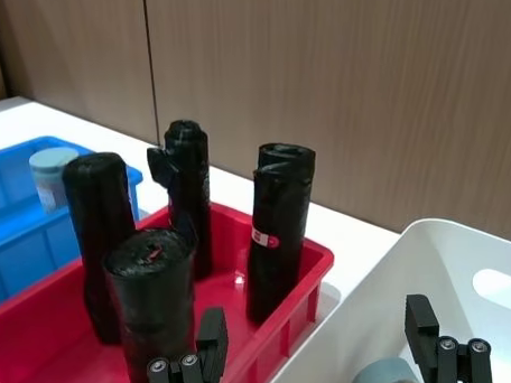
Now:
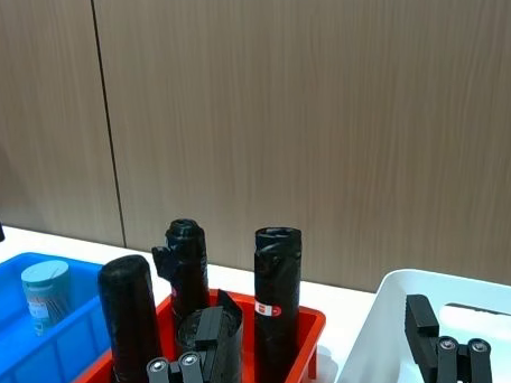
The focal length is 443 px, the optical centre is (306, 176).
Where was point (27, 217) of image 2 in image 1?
[71, 101]
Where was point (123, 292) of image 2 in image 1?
[89, 190]
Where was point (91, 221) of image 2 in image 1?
[127, 111]
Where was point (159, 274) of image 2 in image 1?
[155, 179]
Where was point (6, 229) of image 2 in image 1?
[48, 110]
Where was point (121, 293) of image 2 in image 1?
[85, 195]
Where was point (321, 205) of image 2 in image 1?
[362, 126]
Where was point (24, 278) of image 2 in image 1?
[31, 162]
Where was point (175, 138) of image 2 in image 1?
[210, 28]
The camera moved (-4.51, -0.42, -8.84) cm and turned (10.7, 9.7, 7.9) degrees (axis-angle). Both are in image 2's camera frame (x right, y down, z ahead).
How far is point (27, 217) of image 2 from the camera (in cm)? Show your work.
Match in image 1: (71, 101)
Lens distortion: small
With the camera's turn undone = (71, 101) rotated by (-10.7, -9.7, -7.9) degrees = (-37, 223)
Shift in x = -37 - 27 = -64 px
Pixels from centre = -37 - 306 = -343 px
Depth = (focal length * move right - pixels from centre * move ahead) / shift = (443 * (-4.51) - (-343) * (-8.84)) / (-64) = (-1997.93 - 3032.12) / (-64) = -5030.05 / (-64) = 78.6 cm
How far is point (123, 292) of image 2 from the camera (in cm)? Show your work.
Match in image 1: (89, 190)
Lens distortion: small
With the camera's turn undone = (89, 190) rotated by (-10.7, -9.7, -7.9) degrees = (-12, 321)
Shift in x = -12 - 123 = -135 px
Pixels from centre = -12 - 306 = -318 px
Depth = (focal length * move right - pixels from centre * move ahead) / shift = (443 * (-4.51) - (-318) * (-8.84)) / (-135) = (-1997.93 - 2811.12) / (-135) = -4809.05 / (-135) = 35.6 cm
